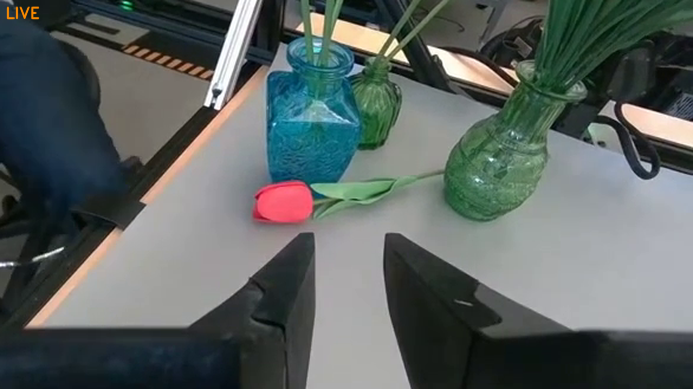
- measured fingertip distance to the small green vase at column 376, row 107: 275 mm.
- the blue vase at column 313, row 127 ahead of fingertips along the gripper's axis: 164 mm.
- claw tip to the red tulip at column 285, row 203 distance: 181 mm.
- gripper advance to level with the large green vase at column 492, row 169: 192 mm.
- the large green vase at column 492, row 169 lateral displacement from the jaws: Right: 129 mm.
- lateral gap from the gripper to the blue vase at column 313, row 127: Left: 13 mm.
